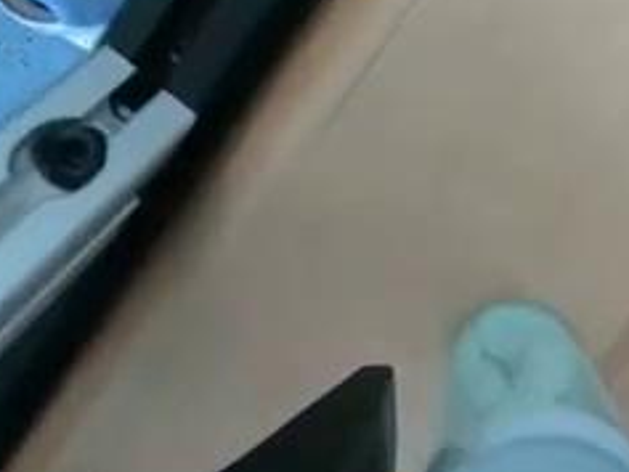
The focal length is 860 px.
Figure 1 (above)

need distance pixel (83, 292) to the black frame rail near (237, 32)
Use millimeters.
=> About 54 mm.
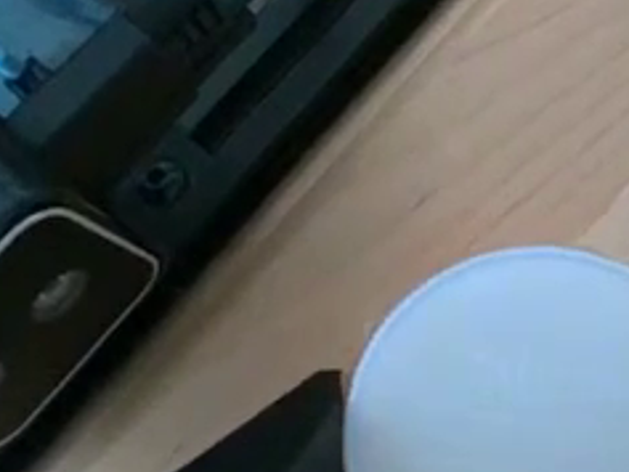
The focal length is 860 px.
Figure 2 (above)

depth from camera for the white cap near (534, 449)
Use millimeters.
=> About 90 mm.
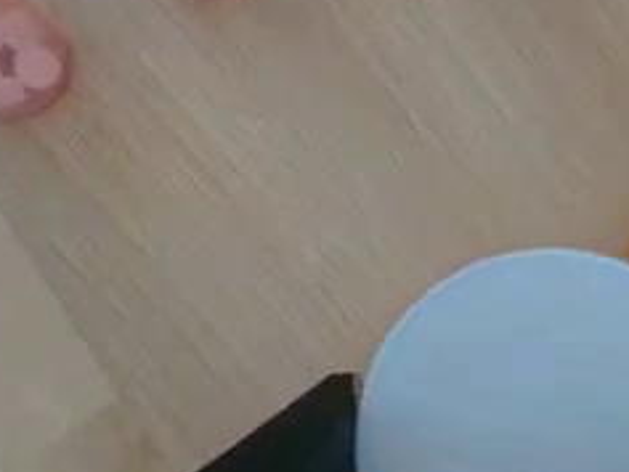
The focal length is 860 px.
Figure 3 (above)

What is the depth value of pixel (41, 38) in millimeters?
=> About 181 mm.
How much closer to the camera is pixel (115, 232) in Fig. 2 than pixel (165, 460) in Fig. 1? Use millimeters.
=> 25 mm.
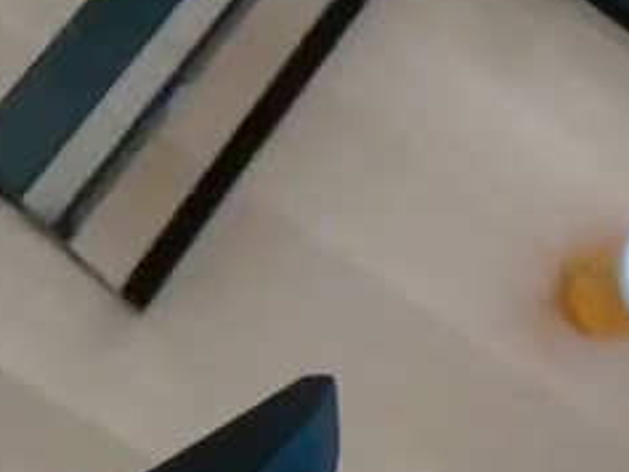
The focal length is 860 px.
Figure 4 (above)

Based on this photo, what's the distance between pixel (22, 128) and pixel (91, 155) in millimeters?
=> About 11 mm.
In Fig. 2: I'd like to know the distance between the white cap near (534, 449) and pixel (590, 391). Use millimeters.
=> About 9 mm.
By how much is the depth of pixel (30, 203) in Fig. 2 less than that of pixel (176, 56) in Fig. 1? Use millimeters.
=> 25 mm.
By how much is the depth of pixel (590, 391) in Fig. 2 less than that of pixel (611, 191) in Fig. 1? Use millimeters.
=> 52 mm.
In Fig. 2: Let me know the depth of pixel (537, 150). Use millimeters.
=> About 168 mm.
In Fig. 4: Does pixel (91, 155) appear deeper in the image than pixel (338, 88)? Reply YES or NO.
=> NO.
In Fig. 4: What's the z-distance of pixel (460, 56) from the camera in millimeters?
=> About 338 mm.
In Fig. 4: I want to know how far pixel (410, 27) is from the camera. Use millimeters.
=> About 338 mm.
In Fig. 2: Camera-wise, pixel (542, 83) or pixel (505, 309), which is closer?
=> Pixel (505, 309).
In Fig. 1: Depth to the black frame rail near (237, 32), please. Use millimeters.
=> About 147 mm.
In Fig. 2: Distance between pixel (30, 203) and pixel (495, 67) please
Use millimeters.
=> About 93 mm.
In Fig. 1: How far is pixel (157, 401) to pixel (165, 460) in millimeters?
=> About 12 mm.
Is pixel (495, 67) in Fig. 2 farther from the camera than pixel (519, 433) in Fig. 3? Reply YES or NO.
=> YES.
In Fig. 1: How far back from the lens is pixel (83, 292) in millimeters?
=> About 162 mm.
